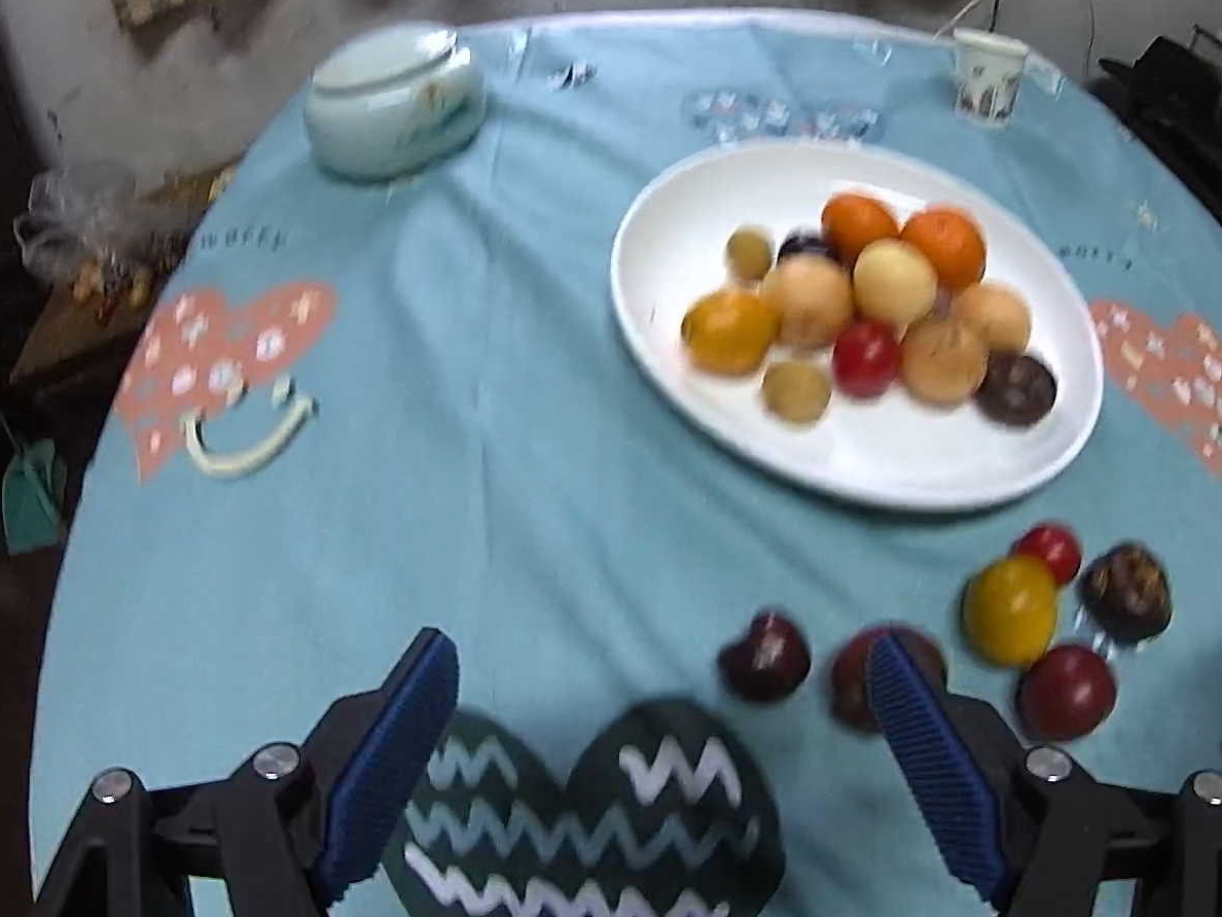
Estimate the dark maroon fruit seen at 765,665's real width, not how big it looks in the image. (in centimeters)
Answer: 3 cm.
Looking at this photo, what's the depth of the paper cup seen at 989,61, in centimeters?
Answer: 40 cm.
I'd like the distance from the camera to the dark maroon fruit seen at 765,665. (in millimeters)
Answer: 198 mm.
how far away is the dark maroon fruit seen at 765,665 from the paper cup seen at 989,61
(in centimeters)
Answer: 52 cm.
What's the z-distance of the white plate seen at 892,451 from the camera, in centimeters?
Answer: 26 cm.
